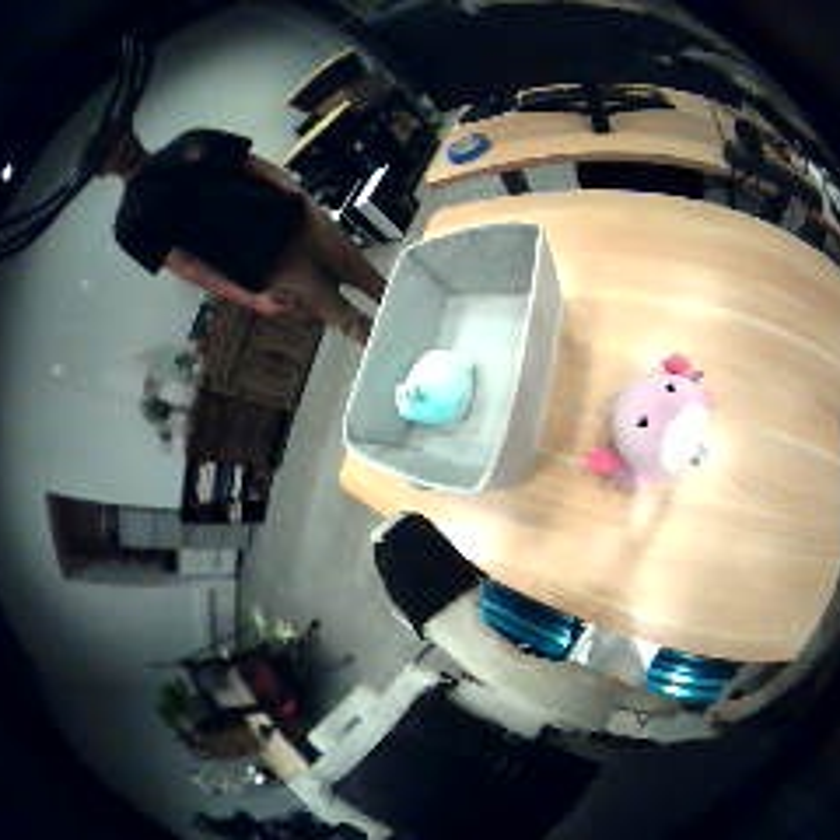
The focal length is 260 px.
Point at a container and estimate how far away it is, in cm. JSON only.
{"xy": [502, 264], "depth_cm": 36.5}
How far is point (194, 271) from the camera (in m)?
0.59
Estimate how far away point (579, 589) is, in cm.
28.3
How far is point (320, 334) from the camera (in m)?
2.22
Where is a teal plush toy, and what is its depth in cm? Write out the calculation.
Position in the image: (435, 386)
Edge pixels: (435, 351), (435, 425)
Size in pixels = 425 - 351 = 74 px
True size: about 11.3 cm
Depth = focal length * true size / size in pixels = 260 * 11.3 / 74 = 39.7 cm
